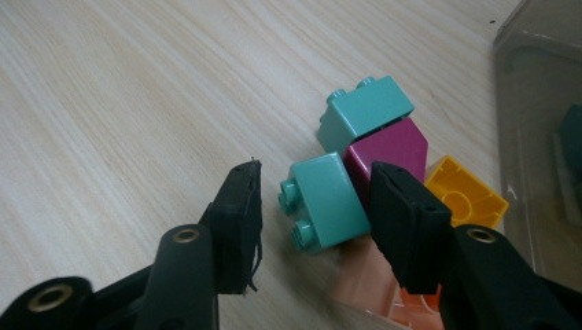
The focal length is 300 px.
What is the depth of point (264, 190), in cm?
13.7
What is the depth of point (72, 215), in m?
0.125
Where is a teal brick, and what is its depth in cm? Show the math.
Pixel: (330, 200)
Opposite edges: (304, 161), (336, 243)
Apparent size = √((336 - 304)² + (243 - 161)²) = 88 px
True size ≈ 3.1 cm
Depth = focal length × true size / apparent size = 300 × 3.1 / 88 = 10.6 cm
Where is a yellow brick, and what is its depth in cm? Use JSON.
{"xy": [463, 197], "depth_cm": 12.2}
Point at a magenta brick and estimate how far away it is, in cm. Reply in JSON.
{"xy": [391, 147], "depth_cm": 11.6}
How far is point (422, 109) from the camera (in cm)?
16.3
